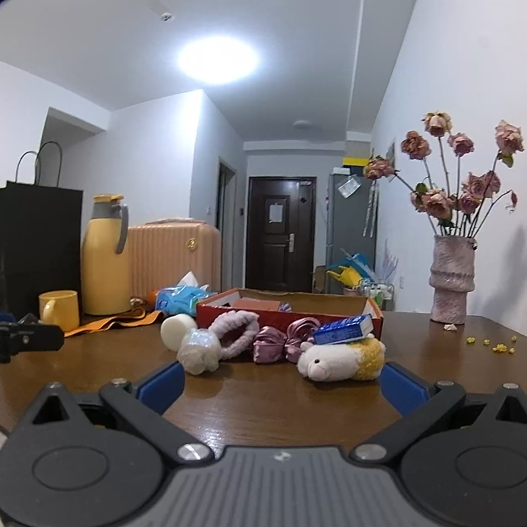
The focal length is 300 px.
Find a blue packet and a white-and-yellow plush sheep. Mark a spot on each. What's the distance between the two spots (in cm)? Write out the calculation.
Blue packet: pixel (343, 329), depth: about 39.7 cm
White-and-yellow plush sheep: pixel (339, 358), depth: about 37.7 cm
Offset in the image plane: about 3.7 cm
Depth offset = 39.7 - 37.7 = 2.0 cm
Distance = sqrt(offset in the image plane^2 + depth offset^2) = sqrt(3.7^2 + 2.0^2) = 4.2 cm
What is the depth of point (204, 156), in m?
3.14
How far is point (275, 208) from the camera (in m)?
4.97
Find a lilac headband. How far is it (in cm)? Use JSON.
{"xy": [234, 332], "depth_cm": 47.6}
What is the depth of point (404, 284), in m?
2.00
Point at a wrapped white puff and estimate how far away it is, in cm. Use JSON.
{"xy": [198, 349], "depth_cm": 38.5}
